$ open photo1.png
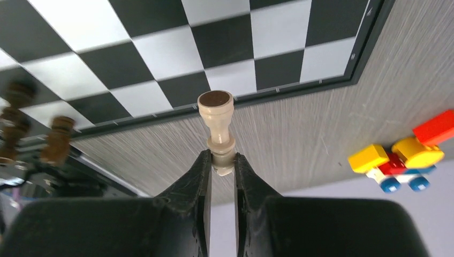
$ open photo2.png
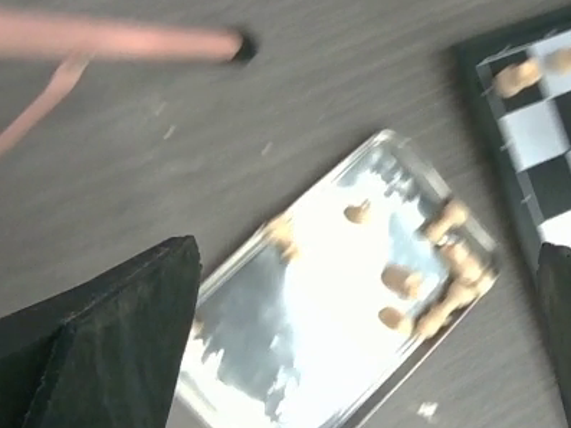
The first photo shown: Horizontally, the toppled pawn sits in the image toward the left.
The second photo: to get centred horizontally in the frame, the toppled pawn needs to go left.
